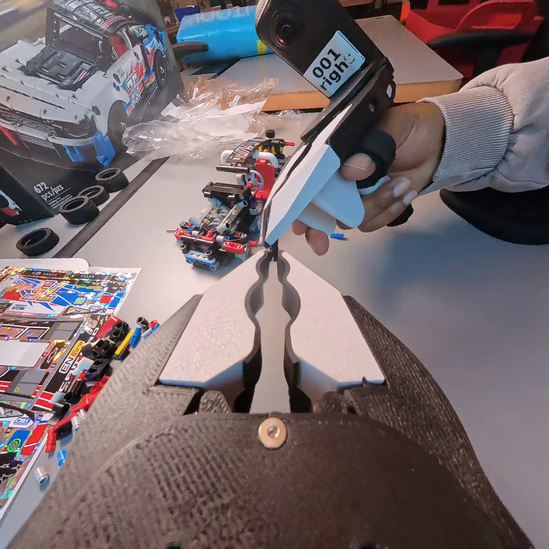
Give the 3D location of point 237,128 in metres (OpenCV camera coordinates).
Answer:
(-0.059, -0.239, 0.377)

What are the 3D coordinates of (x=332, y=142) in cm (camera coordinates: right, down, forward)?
(3.3, -7.5, 13.2)

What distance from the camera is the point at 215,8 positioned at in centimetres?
341.8

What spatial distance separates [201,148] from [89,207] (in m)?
0.189

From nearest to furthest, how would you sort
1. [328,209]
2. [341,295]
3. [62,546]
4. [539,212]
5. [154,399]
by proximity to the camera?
[62,546] → [154,399] → [341,295] → [328,209] → [539,212]

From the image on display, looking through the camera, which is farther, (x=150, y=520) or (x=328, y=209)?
(x=328, y=209)

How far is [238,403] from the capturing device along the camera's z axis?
0.168 metres

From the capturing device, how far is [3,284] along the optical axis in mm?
255

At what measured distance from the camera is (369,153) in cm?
14.0

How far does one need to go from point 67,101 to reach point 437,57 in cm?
77.7

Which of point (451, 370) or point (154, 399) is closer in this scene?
point (154, 399)

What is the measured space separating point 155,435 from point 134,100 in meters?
0.563

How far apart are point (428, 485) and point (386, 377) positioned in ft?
0.082

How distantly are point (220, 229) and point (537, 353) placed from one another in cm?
27.8

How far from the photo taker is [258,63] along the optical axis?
73.2cm

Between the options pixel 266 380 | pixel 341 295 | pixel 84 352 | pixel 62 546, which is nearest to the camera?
pixel 62 546

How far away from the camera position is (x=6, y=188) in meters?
0.320

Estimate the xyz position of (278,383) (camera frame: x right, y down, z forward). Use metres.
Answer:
(0.004, 0.082, 0.175)

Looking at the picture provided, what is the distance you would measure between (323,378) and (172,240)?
0.280 m

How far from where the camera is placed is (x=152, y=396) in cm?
6.1

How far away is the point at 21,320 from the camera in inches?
9.07

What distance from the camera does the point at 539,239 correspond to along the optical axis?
22.0 centimetres

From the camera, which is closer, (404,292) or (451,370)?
(451,370)
